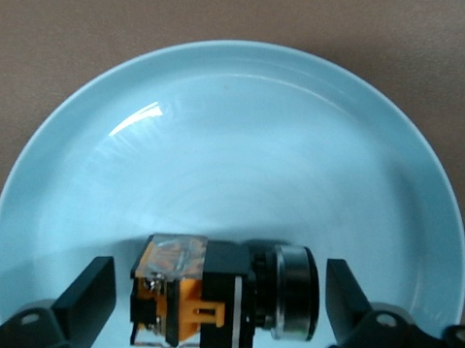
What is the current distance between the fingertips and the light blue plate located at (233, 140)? 0.06 m
